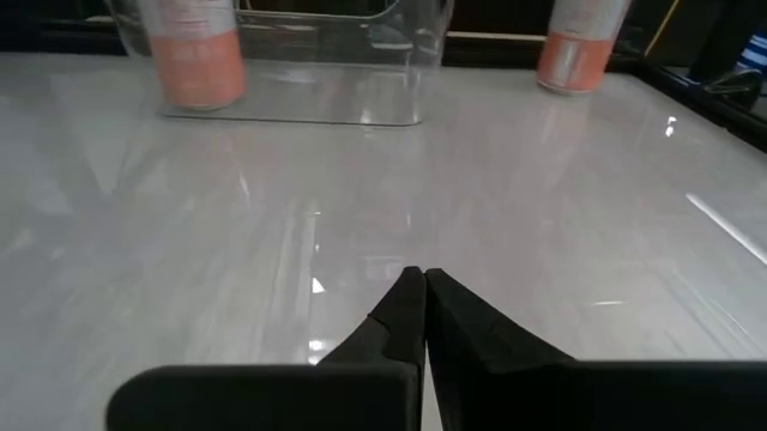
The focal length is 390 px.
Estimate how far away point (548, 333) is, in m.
0.174
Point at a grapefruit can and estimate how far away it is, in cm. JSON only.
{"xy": [587, 19], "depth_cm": 35.8}
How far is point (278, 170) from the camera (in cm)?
26.1
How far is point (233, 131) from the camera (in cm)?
30.0
